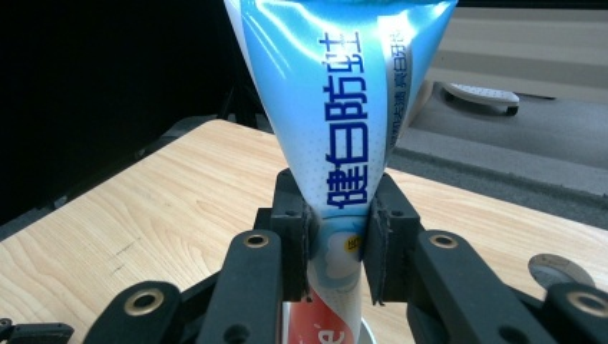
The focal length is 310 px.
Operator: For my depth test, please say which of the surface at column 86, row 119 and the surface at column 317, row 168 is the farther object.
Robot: It would be the surface at column 86, row 119.
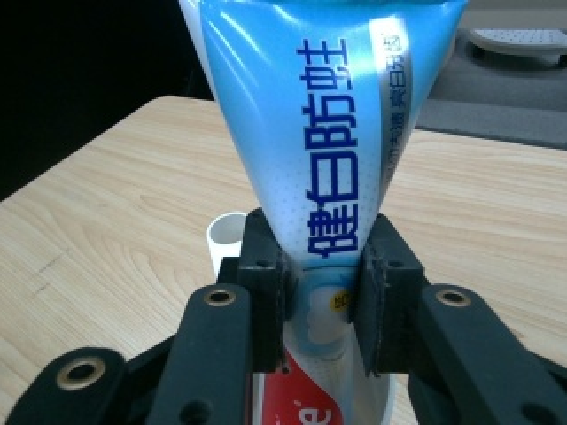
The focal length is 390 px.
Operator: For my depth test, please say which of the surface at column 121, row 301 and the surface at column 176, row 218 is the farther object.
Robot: It would be the surface at column 176, row 218.
